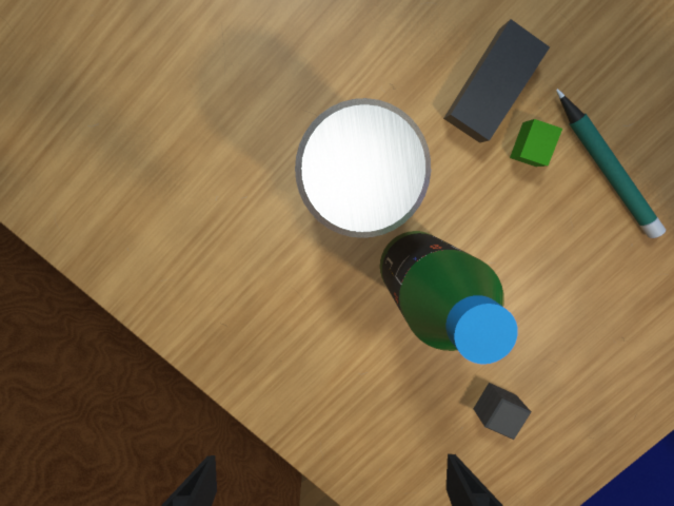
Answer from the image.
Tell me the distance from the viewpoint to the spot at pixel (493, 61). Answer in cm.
Around 28.2 centimeters
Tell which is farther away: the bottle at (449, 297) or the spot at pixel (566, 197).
The spot at pixel (566, 197)
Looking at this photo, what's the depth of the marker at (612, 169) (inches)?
Around 12.0 inches
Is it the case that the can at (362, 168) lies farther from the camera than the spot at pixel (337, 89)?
No
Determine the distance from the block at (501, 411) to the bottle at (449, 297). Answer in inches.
Around 7.3 inches
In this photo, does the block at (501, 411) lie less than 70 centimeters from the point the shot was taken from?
Yes
